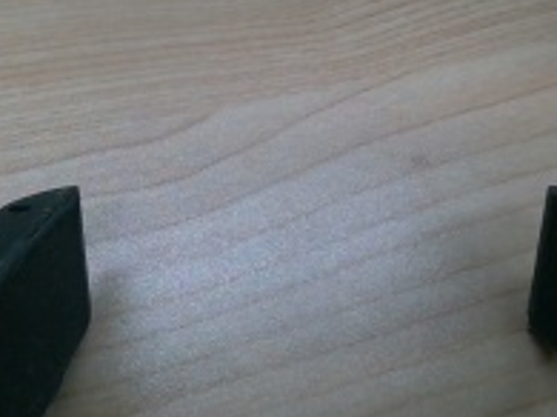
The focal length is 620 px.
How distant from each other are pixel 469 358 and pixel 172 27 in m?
0.088

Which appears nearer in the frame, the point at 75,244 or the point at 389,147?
the point at 75,244

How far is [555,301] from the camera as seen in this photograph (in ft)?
0.287

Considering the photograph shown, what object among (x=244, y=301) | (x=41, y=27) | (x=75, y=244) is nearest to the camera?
(x=75, y=244)

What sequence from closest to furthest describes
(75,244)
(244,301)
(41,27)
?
1. (75,244)
2. (244,301)
3. (41,27)

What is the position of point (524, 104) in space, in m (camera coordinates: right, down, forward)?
(0.049, -0.021, 0.126)

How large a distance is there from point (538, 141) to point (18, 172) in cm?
10.0

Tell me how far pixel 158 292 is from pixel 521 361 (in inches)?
2.38

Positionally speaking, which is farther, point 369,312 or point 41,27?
point 41,27

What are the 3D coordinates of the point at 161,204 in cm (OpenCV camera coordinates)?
(-2.1, -0.1, 11.3)

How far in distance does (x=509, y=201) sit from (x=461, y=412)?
4.0cm

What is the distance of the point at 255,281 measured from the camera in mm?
107

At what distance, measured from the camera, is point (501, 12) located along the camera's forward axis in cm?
13.8

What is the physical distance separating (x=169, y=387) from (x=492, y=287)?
0.057m

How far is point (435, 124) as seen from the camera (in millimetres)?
123

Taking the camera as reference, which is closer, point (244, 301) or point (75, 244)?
point (75, 244)

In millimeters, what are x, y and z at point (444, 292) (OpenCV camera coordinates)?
(28, 14, 107)

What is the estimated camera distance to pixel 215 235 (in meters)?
0.110

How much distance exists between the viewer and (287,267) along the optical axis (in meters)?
0.108

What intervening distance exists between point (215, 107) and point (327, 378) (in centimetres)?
5.7

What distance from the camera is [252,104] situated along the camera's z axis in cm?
12.4

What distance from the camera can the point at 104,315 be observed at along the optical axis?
0.103m

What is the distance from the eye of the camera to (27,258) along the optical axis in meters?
0.071
